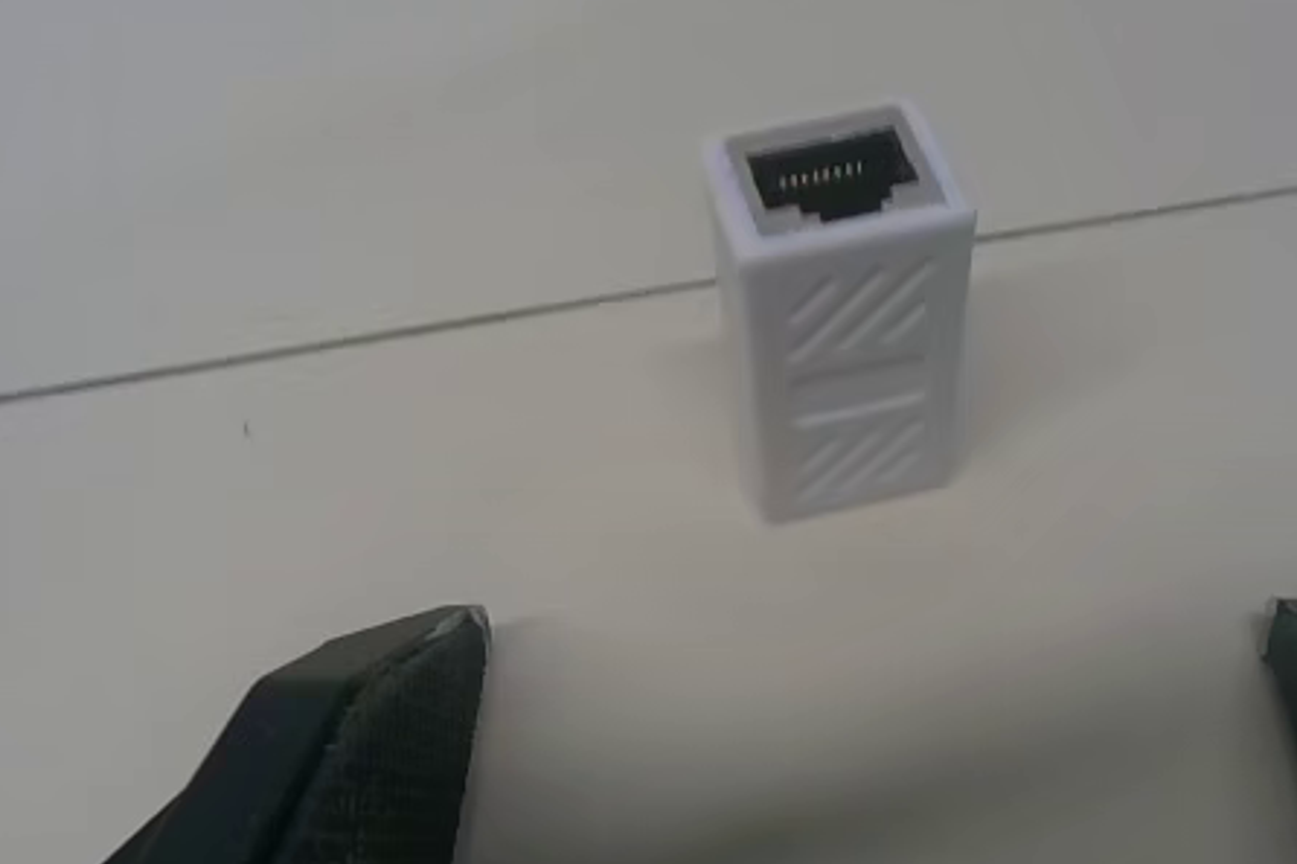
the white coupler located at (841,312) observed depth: 4 inches
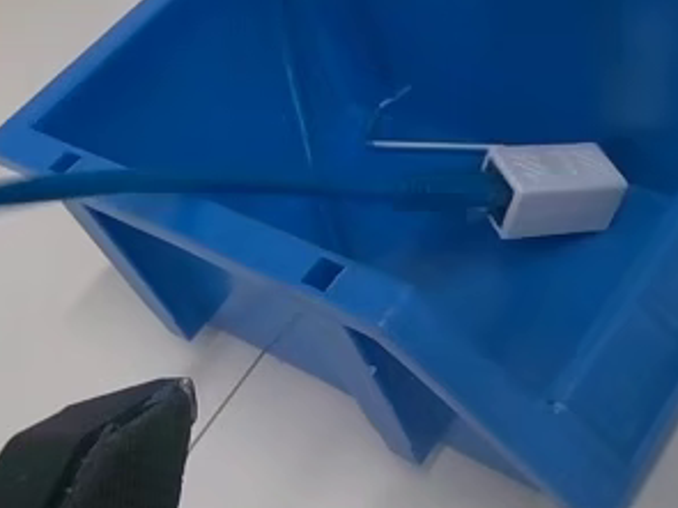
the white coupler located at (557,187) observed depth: 10 inches
